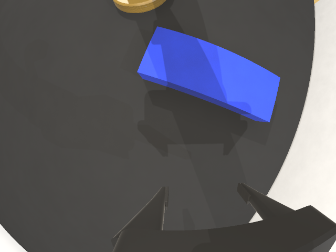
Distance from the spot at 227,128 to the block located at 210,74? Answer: Roughly 7.6 cm
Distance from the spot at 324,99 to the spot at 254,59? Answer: Roughly 55.7 cm
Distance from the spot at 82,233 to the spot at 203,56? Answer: Roughly 34.5 cm
